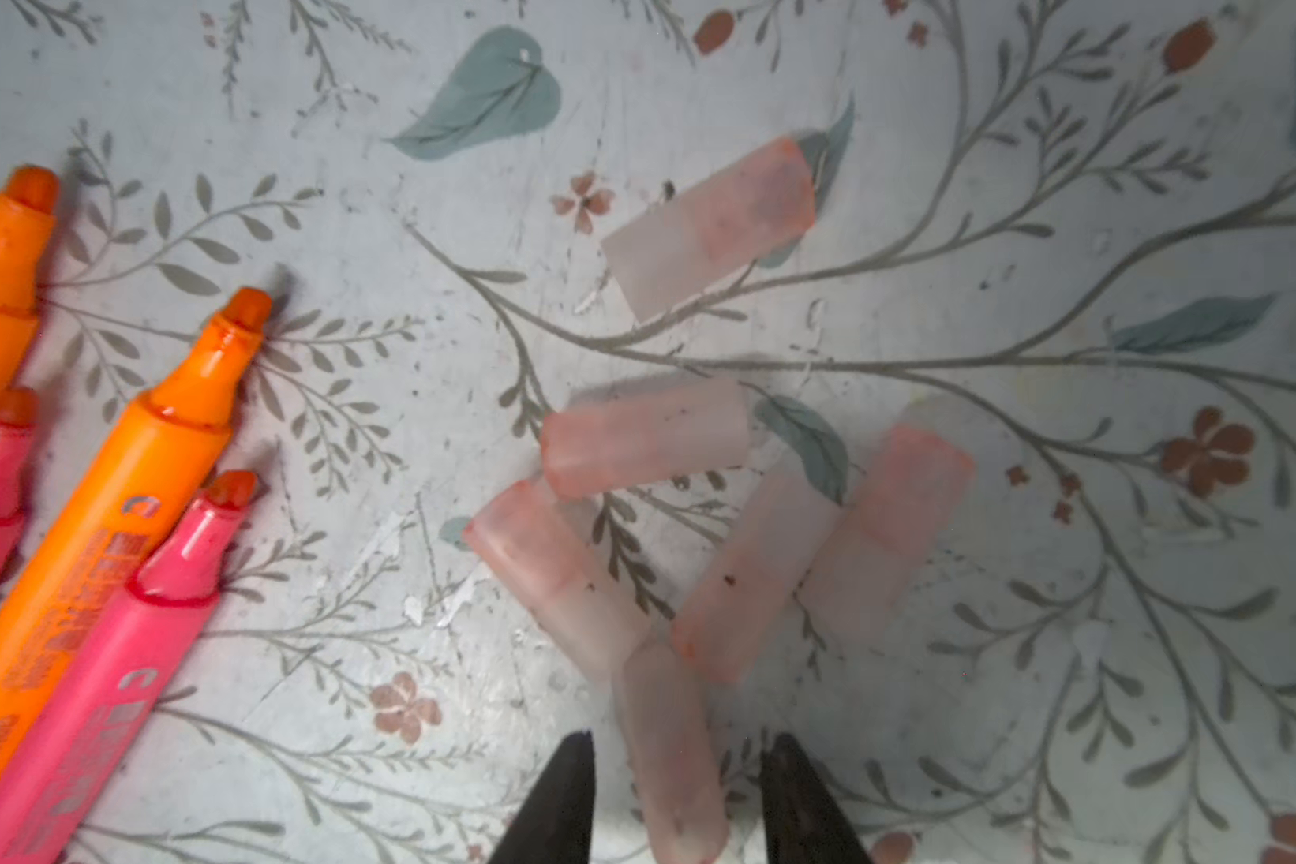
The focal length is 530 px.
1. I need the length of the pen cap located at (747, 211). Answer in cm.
4 centimetres
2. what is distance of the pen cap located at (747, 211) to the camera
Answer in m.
0.09 metres
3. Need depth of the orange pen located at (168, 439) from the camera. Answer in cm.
10 centimetres
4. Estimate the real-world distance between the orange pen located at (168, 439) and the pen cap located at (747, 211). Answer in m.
0.11 metres
